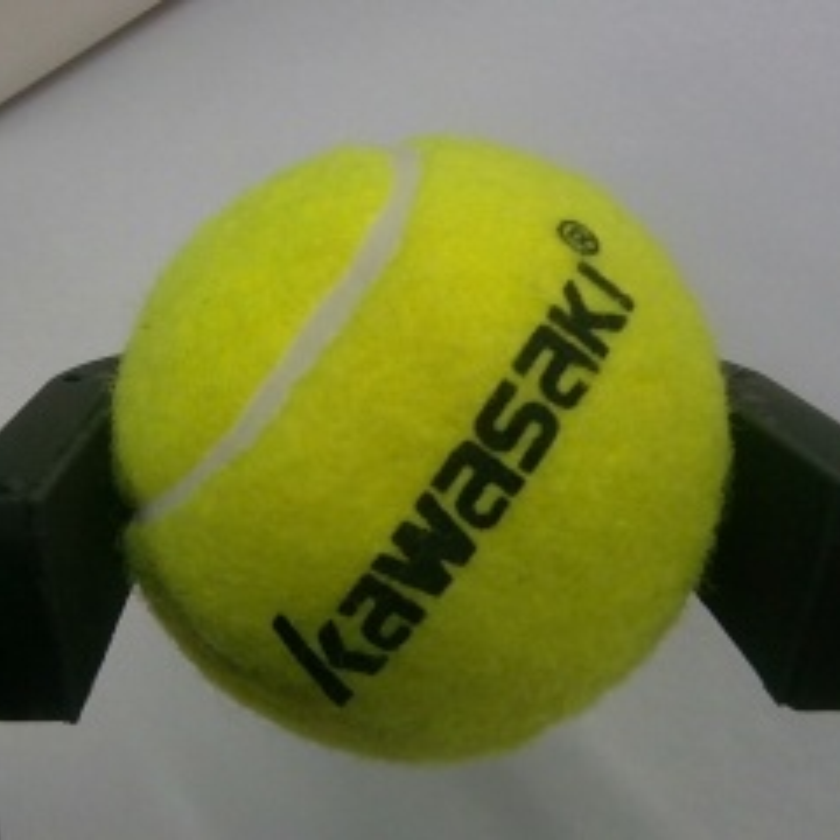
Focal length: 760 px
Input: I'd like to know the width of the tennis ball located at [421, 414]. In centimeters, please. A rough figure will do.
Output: approx. 6 cm
